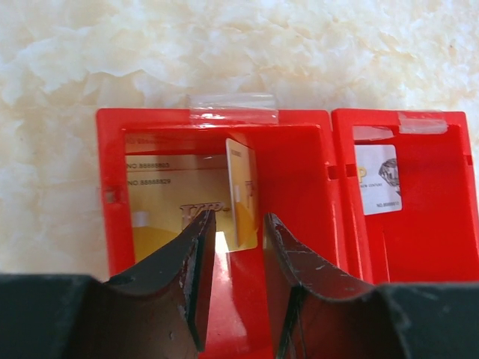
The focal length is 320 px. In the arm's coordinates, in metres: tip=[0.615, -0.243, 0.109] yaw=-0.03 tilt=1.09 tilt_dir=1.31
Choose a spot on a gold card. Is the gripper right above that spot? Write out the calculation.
Gold card: pixel (242, 187)
Going straight down, the gripper lands at: (191, 225)
Offset right in the picture ≈ 0.018 m
Offset up in the picture ≈ 0.022 m
Picture right, in the arm's axes = (cos(yaw), sin(yaw)) = (cos(-0.03), sin(-0.03)) = (1.000, -0.030)
Picture up, in the arm's axes = (-sin(yaw), cos(yaw)) = (0.030, 1.000)
Move = offset right × picture right + offset up × picture up = 0.018 × (1.000, -0.030) + 0.022 × (0.030, 1.000) = (0.019, 0.021) m
Goal = tip + move = (0.615, -0.243) + (0.019, 0.021) = (0.634, -0.222) m
Distance to move = √(0.019² + 0.021²) = 0.028 m
Lined up (within 0.02 m)? 0.028 ≥ 0.02, so no
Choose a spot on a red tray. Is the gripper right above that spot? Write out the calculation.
Red tray: pixel (292, 179)
Going straight down, the gripper lands at: (191, 225)
Offset right in the picture ≈ 0.049 m
Offset up in the picture ≈ 0.026 m
Picture right, in the arm's axes = (cos(yaw), sin(yaw)) = (cos(-0.03), sin(-0.03)) = (1.000, -0.030)
Picture up, in the arm's axes = (-sin(yaw), cos(yaw)) = (0.030, 1.000)
Move = offset right × picture right + offset up × picture up = 0.049 × (1.000, -0.030) + 0.026 × (0.030, 1.000) = (0.050, 0.025) m
Goal = tip + move = (0.615, -0.243) + (0.050, 0.025) = (0.665, -0.218) m
Distance to move = √(0.050² + 0.025²) = 0.056 m
Lined up (within 0.02 m)? 0.056 ≥ 0.02, so no
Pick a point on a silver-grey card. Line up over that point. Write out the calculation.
Silver-grey card: pixel (378, 179)
Going straight down, the gripper lands at: (191, 225)
Offset right in the picture ≈ 0.144 m
Offset up in the picture ≈ 0.036 m
Picture right, in the arm's axes = (cos(yaw), sin(yaw)) = (cos(-0.03), sin(-0.03)) = (1.000, -0.030)
Picture up, in the arm's axes = (-sin(yaw), cos(yaw)) = (0.030, 1.000)
Move = offset right × picture right + offset up × picture up = 0.144 × (1.000, -0.030) + 0.036 × (0.030, 1.000) = (0.145, 0.032) m
Goal = tip + move = (0.615, -0.243) + (0.145, 0.032) = (0.760, -0.211) m
Distance to move = √(0.145² + 0.032²) = 0.148 m
Lined up already (within 0.02 m)? 0.148 ≥ 0.02, so no
